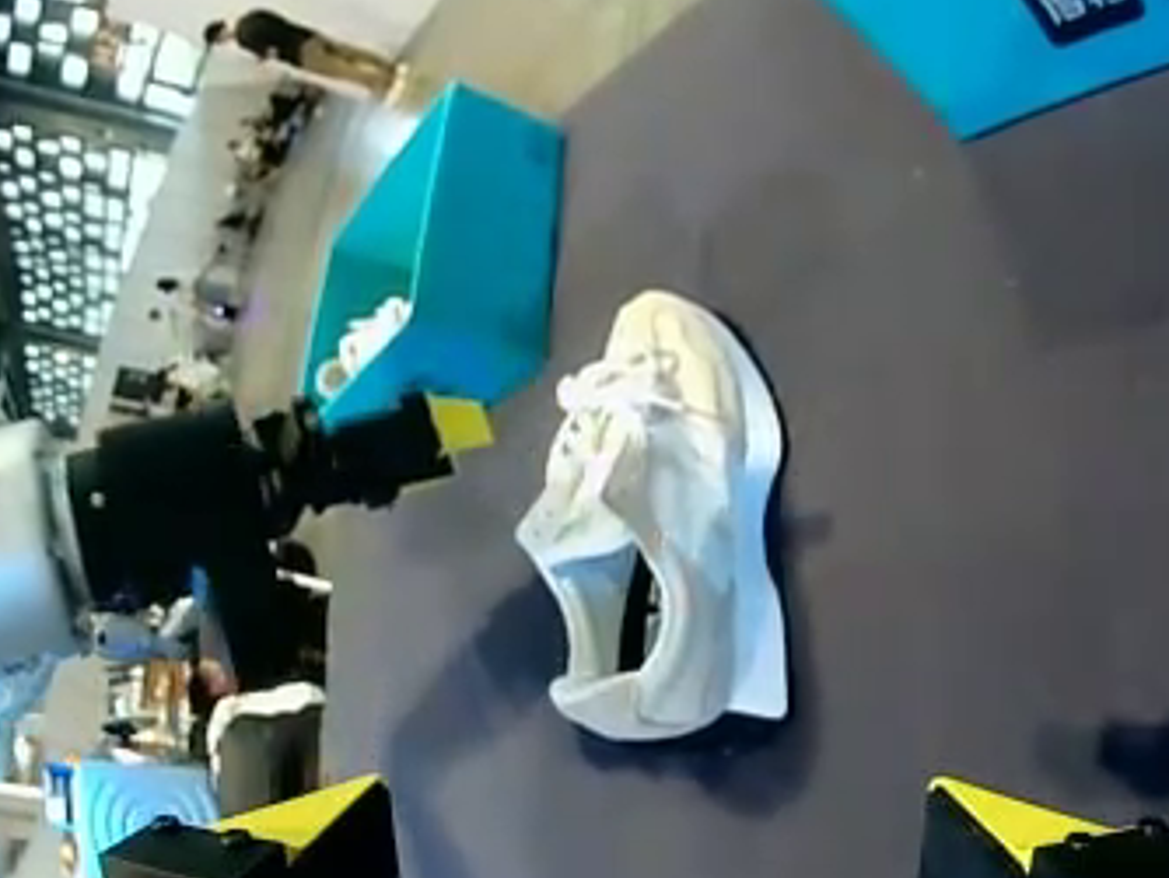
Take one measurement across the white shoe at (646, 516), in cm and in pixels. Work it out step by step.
True span: about 13.3 cm
Edges: (526, 519), (764, 515)
Span in pixels = sqrt((764 - 526)^2 + (519 - 515)^2) = 238 px
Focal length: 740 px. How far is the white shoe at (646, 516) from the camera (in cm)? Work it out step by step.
Distance = focal length * true span / span in pixels = 740 * 13.3 / 238 = 41.4 cm
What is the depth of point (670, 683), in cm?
35.7
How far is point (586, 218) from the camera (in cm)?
64.5
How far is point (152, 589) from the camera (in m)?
0.234
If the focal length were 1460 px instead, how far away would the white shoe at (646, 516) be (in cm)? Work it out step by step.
Distance = focal length * true span / span in pixels = 1460 * 13.3 / 238 = 81.6 cm
